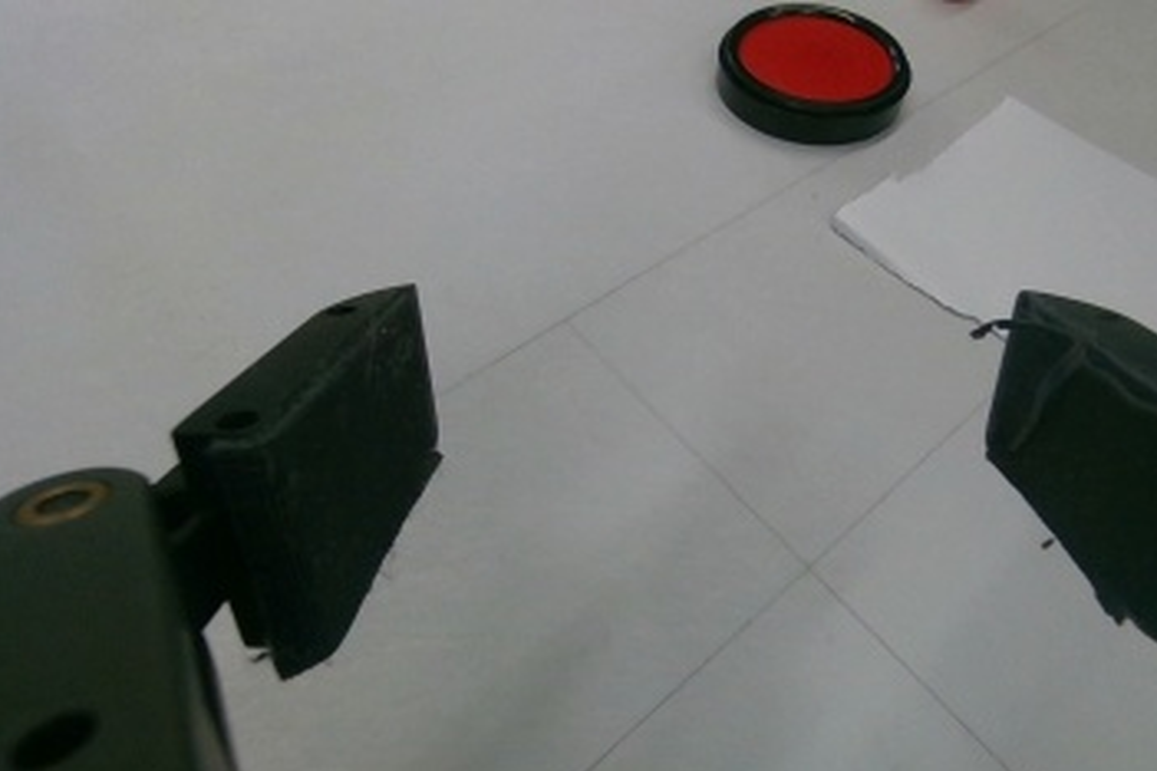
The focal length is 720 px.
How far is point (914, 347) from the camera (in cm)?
20.1
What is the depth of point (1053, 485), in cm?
8.9
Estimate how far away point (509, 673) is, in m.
0.147
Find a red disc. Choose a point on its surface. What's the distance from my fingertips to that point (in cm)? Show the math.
Where the fingertips would meet: pixel (697, 364), depth ≈ 10.8 cm
Red disc: pixel (809, 54), depth ≈ 25.6 cm
Ahead = object depth - fingertip depth = 25.6 - 10.8 = 14.8 cm
Right of the fingertips ≈ 4.7 cm
Down from the fingertips ≈ -11.8 cm
Distance = √(ahead² + right² + down²) = √(14.8² + 4.7² + (-11.8)²) = 19.5 cm
